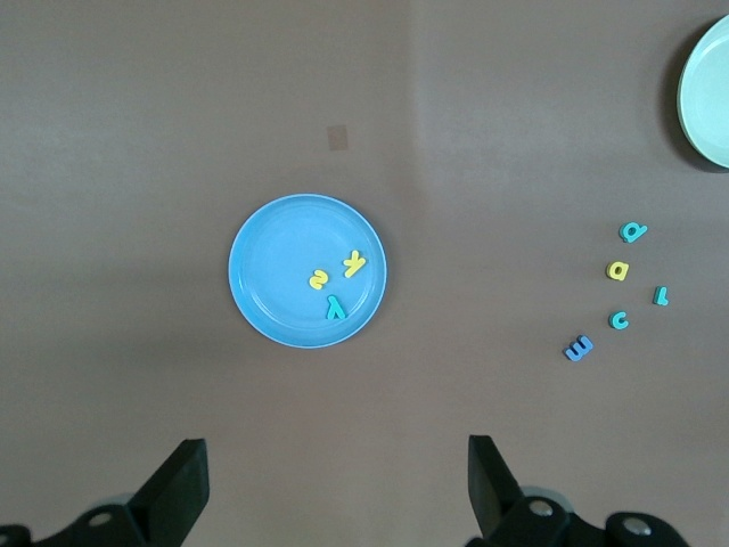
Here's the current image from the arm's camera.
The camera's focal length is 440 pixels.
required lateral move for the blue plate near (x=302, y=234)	left
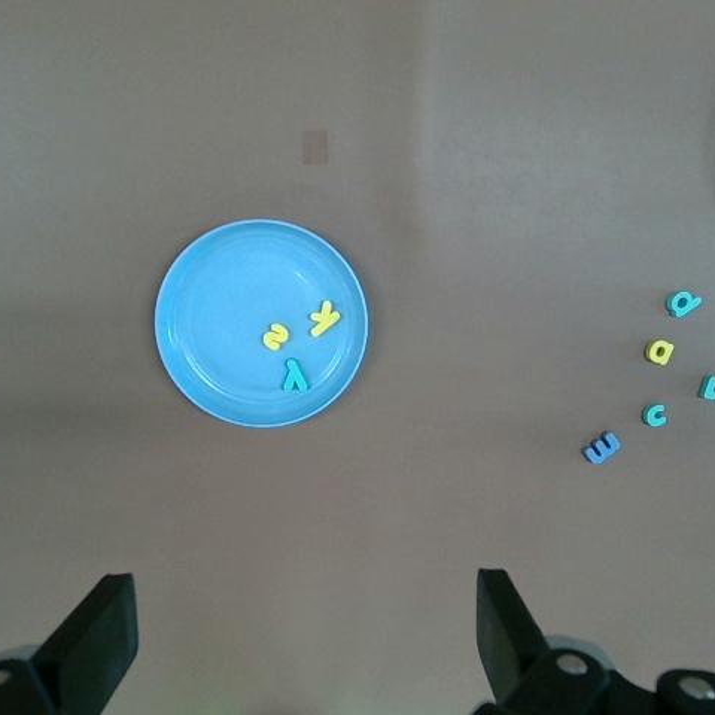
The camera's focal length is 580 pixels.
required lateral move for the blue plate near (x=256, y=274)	left
